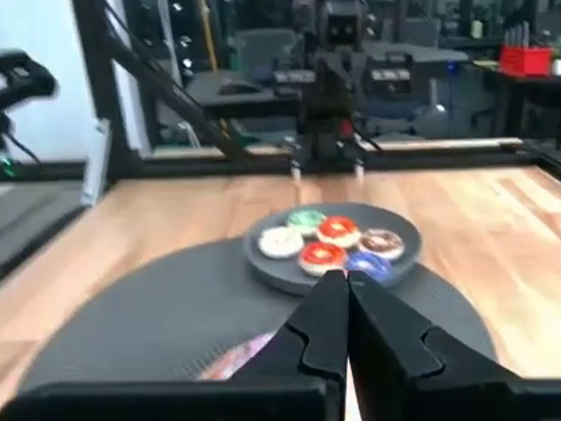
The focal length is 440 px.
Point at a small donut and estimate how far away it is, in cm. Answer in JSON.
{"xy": [280, 239], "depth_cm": 49.3}
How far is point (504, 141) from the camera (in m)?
0.840
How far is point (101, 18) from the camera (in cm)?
64.7
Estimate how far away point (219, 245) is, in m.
0.531
